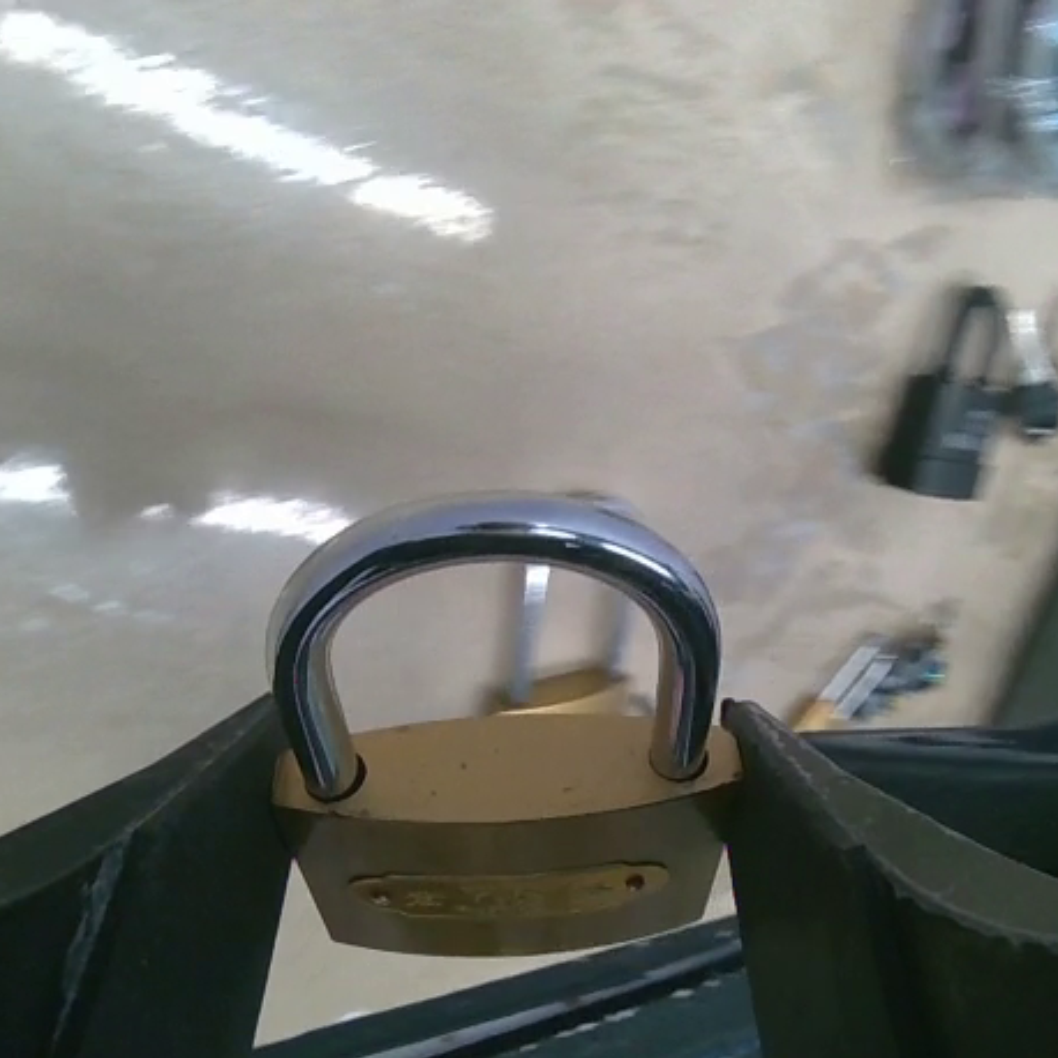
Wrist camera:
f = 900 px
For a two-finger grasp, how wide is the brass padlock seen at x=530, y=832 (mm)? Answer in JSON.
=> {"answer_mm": 53}
